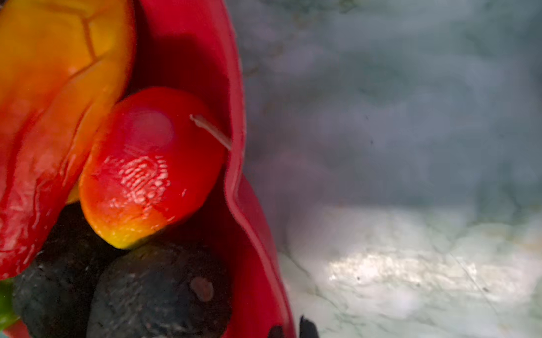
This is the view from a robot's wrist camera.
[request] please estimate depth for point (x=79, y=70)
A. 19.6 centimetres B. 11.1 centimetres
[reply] B. 11.1 centimetres
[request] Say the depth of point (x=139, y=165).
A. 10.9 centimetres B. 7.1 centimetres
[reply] A. 10.9 centimetres
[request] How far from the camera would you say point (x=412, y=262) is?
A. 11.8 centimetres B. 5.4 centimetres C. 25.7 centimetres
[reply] A. 11.8 centimetres
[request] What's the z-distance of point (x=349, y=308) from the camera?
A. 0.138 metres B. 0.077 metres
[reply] A. 0.138 metres
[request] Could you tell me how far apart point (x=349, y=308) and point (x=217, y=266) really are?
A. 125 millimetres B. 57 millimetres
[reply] B. 57 millimetres
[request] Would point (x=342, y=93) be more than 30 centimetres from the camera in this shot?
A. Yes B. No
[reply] B. No
